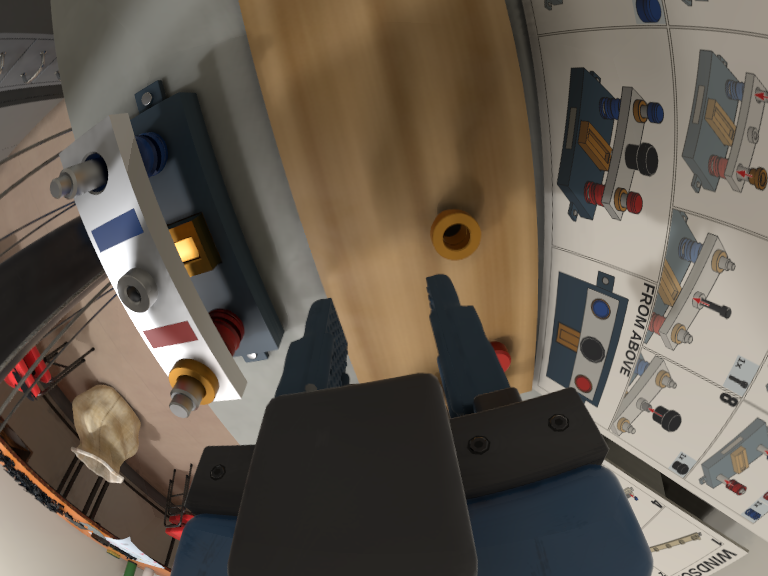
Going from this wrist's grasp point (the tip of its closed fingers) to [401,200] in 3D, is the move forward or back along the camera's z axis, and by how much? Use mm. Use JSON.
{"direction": "forward", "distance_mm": 49}

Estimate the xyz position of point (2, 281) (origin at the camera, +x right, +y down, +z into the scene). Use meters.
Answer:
(-0.658, -0.011, 0.313)

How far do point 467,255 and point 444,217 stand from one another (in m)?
0.03

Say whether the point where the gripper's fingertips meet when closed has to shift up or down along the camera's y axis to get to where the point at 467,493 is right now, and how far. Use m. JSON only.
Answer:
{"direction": "down", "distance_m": 0.027}

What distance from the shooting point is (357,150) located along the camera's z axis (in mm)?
191

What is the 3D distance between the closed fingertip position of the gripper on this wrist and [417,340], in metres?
0.11

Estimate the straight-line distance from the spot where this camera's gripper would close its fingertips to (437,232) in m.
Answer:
0.06

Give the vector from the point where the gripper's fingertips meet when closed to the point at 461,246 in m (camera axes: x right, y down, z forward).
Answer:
(0.047, -0.036, 0.044)

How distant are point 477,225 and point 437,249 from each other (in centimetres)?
2.8

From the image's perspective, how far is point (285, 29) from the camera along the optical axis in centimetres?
15.1

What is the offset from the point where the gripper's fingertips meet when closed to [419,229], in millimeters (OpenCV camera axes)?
(23, -49, 59)

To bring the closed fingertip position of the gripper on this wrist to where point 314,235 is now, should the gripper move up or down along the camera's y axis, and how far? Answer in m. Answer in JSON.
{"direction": "up", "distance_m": 0.046}

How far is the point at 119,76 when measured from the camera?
0.16 metres

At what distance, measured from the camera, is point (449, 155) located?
0.635 feet

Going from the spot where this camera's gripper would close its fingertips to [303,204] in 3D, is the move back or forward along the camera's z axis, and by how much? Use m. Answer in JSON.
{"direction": "forward", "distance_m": 0.048}

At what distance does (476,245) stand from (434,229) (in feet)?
0.09

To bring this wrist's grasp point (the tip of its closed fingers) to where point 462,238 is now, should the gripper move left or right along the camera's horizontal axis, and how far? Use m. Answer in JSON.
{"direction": "right", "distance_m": 0.049}

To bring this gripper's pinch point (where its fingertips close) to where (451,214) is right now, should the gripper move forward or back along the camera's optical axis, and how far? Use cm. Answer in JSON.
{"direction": "forward", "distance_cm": 3.0}

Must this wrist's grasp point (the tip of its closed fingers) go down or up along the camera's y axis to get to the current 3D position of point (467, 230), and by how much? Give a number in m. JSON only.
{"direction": "up", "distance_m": 0.046}

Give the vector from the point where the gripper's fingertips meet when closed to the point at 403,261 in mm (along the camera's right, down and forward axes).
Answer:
(13, -29, 70)
